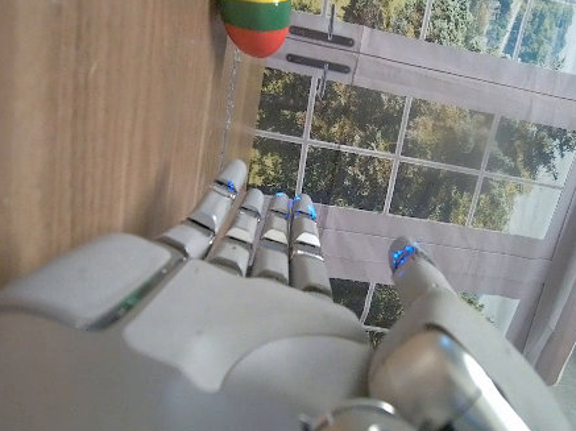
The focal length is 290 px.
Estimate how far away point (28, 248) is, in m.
0.09
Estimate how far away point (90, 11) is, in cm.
10.2
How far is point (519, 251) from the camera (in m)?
0.70
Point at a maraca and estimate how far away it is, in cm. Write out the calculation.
Pixel: (255, 9)
Edges: (220, 9), (290, 9)
Size in the image = 290 - 220 = 70 px
Physical size ≈ 5.3 cm
Depth = focal length · physical size / size in the image = 290 · 5.3 / 70 = 22.0 cm
